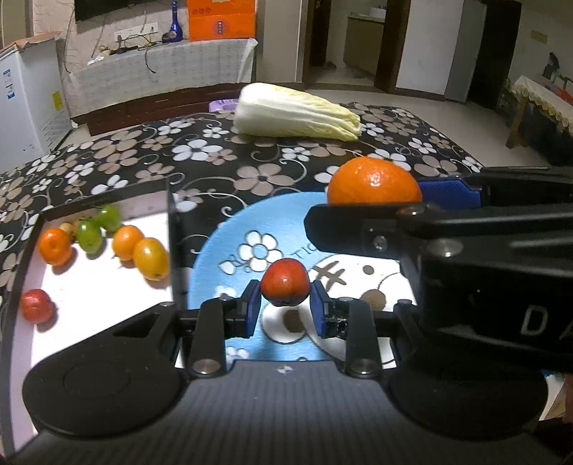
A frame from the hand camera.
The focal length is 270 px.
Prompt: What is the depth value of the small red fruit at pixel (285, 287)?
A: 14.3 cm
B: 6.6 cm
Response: A

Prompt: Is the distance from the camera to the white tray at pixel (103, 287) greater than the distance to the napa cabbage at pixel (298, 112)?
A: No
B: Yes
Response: A

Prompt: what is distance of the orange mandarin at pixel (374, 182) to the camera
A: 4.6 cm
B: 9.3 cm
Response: B

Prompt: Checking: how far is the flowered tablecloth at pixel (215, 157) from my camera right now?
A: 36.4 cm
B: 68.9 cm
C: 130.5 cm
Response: A

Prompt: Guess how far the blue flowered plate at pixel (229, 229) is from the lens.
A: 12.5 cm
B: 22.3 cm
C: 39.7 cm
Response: B

